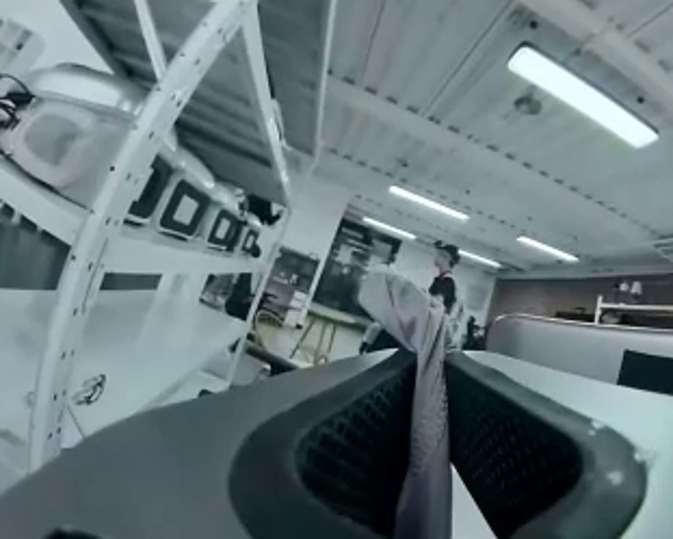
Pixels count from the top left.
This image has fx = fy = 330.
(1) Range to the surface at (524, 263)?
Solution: 4.71 meters
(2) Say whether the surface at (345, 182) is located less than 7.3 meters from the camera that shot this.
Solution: yes
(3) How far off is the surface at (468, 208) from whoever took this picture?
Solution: 4.46 meters
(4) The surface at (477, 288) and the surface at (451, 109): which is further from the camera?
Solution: the surface at (477, 288)
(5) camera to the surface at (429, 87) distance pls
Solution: 2.51 meters
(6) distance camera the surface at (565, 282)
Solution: 4.64 meters
